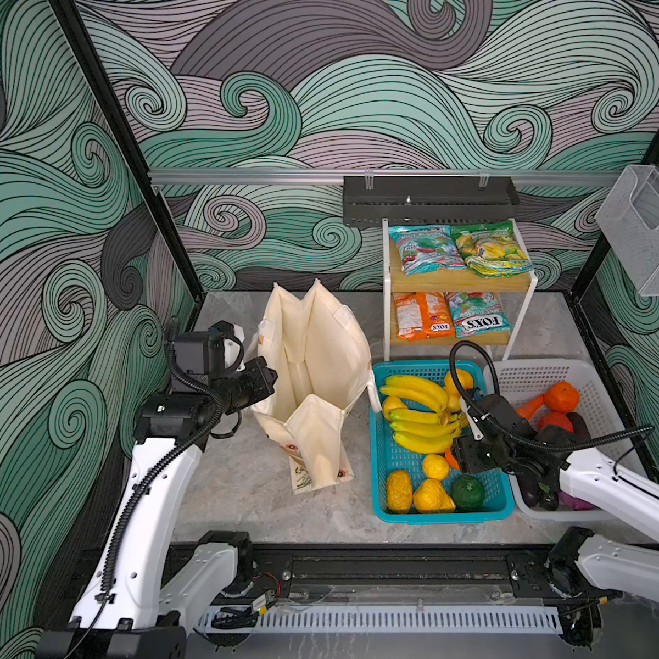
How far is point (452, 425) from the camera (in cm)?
90.0
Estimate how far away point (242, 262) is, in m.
1.188
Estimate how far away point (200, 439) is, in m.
0.463
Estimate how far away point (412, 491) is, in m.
0.817
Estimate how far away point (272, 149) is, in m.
0.936
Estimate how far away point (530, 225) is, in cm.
109.7
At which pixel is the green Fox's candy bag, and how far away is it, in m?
(473, 311), 0.930 m
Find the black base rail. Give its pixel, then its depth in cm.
(288, 570), 75.0 cm
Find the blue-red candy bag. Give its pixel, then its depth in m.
(420, 249), 0.792 m
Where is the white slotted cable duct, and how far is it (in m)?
(512, 617), 0.715 m
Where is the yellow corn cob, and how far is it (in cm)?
(400, 490), 80.8 cm
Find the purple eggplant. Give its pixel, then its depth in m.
(525, 476), 0.583 m
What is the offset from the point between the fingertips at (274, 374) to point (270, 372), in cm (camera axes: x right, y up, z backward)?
-0.3, 0.6, 1.9
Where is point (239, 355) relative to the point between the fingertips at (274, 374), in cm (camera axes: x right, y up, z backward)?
-2.3, 4.7, 13.2
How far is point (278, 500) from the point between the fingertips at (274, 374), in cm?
29.7
